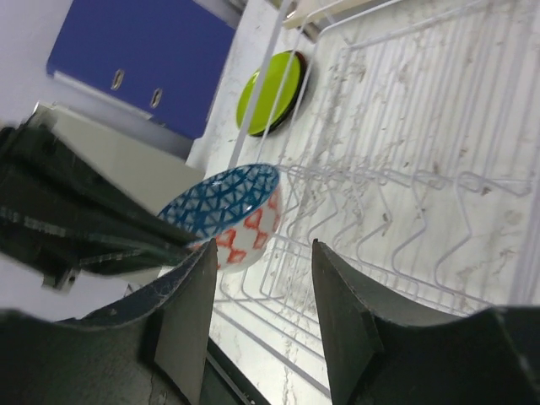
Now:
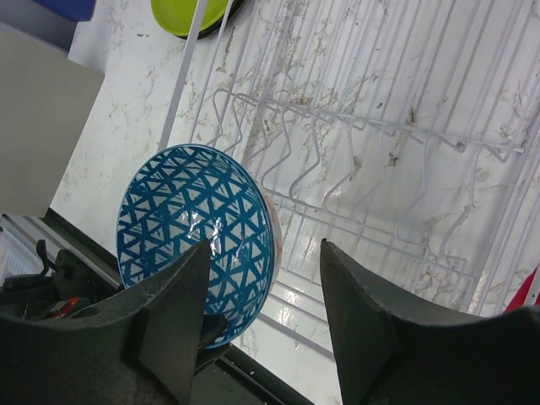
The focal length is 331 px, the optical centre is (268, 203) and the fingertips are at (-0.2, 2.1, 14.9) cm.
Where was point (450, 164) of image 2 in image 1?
[478, 209]
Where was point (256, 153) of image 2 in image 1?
[305, 220]
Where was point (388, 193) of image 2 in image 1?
[419, 245]
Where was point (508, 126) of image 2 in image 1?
[535, 166]
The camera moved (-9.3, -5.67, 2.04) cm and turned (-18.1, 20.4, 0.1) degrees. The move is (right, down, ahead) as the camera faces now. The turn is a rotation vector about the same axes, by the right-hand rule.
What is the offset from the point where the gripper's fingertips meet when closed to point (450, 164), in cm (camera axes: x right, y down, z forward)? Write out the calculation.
Same point in image 1: (478, 209)
Lens distortion: small
With the camera's turn undone = (478, 209) rotated by (18.1, -20.4, -0.1) degrees = (343, 107)
Disparity in x = 343 − 450 = -107 px
Pixels from centre = 343 − 268 = 75 px
Depth = (focal length × move right − pixels from centre × move ahead) / disparity = (331 × (-9.3) − 75 × 2.04) / (-107) = (-3078.3 − 153) / (-107) = -3231.3 / (-107) = 30.2 cm
Right of the camera ≈ 16.8 cm
Down from the camera ≈ -3.6 cm
Offset = (right, down, depth) − fingertips = (16.8, -3.6, 30.2) − (-0.2, 2.1, 14.9) = (17.0, -5.7, 15.3) cm
If I closed now, would that point be between the fingertips? no
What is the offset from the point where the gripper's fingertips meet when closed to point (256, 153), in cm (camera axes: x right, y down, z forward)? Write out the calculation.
Same point in image 1: (305, 220)
Lens distortion: small
With the camera's turn undone = (305, 220) rotated by (18.1, -20.4, -0.1) degrees = (183, 111)
Disparity in x = 183 − 256 = -73 px
Pixels from centre = 183 − 268 = -85 px
Depth = (focal length × move right − pixels from centre × move ahead) / disparity = (331 × (-9.3) − (-85) × 2.04) / (-73) = (-3078.3 − (-173.4)) / (-73) = -2904.9 / (-73) = 39.8 cm
Right of the camera = (x − centre x) × depth / focal length = (256 − 268) × 39.8 / 331 = -1.4 cm
Down from the camera = (y − centre y) × depth / focal length = (153 − 203) × 39.8 / 331 = -6.0 cm
Offset = (right, down, depth) − fingertips = (-1.4, -6.0, 39.8) − (-0.2, 2.1, 14.9) = (-1.2, -8.1, 24.9) cm
If I closed now, would that point be between the fingertips? no
